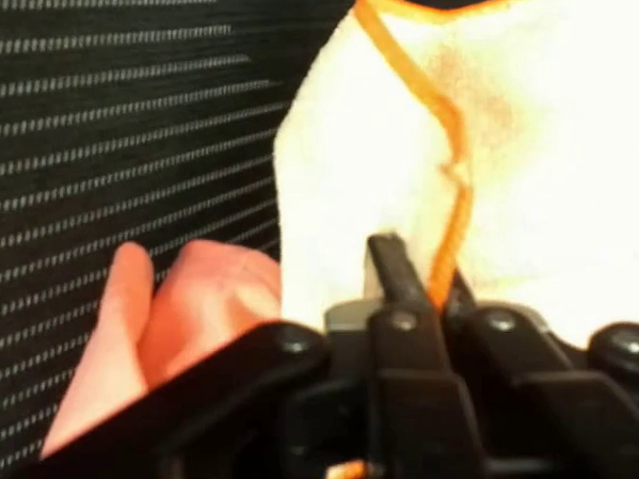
Query: Please compare the spot at pixel x=443, y=358 and the peach cloth at x=636, y=114 and say which is nearer to the camera.
Result: The spot at pixel x=443, y=358.
Query: Tell me if the spot at pixel x=376, y=162 is beyond 9 cm from the camera.
Result: Yes.
Query: Going by depth from the camera, is the spot at pixel x=428, y=34 the nearer one relative to the spot at pixel x=515, y=332?
Result: No.
Query: How far off is the spot at pixel x=56, y=239 from whoever took this picture?
Result: 20.0 cm.
Query: Would you say the spot at pixel x=123, y=51 lies more than 10 cm from where the camera is?
Result: Yes.
Query: What's the range from the camera to the spot at pixel x=17, y=94?
Result: 17.1 cm.
